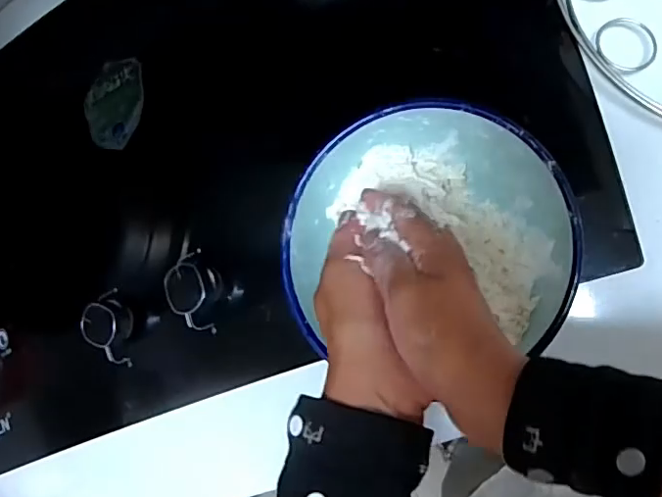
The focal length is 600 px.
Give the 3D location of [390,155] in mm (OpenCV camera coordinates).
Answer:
(37, -62, 396)

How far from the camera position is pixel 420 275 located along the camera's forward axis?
10.49 inches

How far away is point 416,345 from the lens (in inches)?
9.67

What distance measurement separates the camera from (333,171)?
0.394 m

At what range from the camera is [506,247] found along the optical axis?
1.267ft

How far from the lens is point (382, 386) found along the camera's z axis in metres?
0.262

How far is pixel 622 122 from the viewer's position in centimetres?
40.2

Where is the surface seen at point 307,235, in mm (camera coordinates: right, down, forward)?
(-16, -9, 399)

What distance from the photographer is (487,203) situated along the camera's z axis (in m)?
0.399

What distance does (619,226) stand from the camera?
0.399 m

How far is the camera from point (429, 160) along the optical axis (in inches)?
15.66

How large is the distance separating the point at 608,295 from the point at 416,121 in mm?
186

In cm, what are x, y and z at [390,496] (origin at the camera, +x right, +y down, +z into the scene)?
(2.4, 11.1, 25.6)
